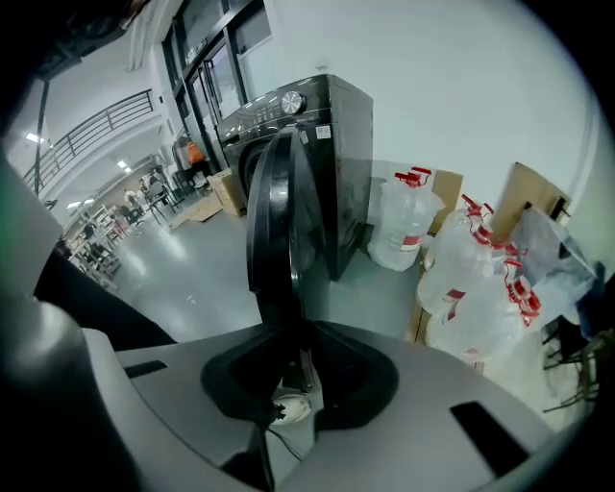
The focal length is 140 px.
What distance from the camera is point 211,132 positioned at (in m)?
1.97

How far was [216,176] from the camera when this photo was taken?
4.560 ft

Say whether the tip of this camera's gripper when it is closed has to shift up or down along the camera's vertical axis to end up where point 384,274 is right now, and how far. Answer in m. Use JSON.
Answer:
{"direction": "down", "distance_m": 0.093}

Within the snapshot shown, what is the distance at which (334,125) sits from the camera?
11.62 inches

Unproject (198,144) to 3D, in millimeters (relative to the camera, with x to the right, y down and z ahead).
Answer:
(-2179, -2091, 2136)

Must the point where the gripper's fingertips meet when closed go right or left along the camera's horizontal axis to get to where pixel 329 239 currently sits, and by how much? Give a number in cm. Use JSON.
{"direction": "right", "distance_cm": 9.3}

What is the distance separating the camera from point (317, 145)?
1.125 feet

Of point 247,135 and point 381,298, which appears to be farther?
point 381,298

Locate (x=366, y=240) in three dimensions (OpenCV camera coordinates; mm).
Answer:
(407, -53, 948)

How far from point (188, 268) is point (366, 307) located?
4.445 feet

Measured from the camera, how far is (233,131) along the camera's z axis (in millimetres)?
451

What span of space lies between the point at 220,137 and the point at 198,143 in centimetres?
285.9

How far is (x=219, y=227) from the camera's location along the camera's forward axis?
1.43m

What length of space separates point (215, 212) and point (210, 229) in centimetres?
43.3

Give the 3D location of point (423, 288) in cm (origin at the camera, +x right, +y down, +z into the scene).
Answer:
(61.7, 21.4, 63.6)

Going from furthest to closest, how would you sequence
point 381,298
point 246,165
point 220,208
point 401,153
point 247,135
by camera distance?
point 220,208
point 401,153
point 381,298
point 246,165
point 247,135

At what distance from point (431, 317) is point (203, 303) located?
4.341 ft

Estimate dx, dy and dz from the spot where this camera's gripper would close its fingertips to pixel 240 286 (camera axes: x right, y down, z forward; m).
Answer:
(-0.401, 0.184, 0.729)

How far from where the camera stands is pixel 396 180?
0.54m

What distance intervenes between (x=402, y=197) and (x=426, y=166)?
21.09 inches

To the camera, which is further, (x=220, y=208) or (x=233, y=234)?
(x=220, y=208)

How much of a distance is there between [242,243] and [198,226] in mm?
955

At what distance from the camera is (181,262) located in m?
1.10

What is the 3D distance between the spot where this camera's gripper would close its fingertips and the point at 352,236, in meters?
0.66

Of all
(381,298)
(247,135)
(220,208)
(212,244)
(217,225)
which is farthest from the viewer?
(220,208)

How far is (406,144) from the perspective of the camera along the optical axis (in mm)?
719
